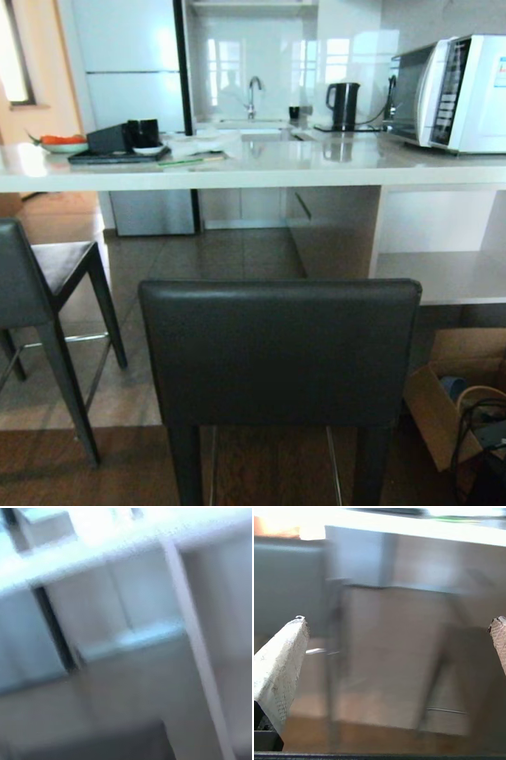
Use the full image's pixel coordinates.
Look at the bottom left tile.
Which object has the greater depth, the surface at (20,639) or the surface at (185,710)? The surface at (20,639).
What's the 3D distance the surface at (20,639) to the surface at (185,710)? 1.03m.
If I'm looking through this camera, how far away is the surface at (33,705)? 2.38m.
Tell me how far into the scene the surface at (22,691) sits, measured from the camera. 2.56m.
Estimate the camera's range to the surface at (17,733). 2.17m.
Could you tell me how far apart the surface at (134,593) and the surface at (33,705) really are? 0.72m.
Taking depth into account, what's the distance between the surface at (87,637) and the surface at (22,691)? 0.42m.
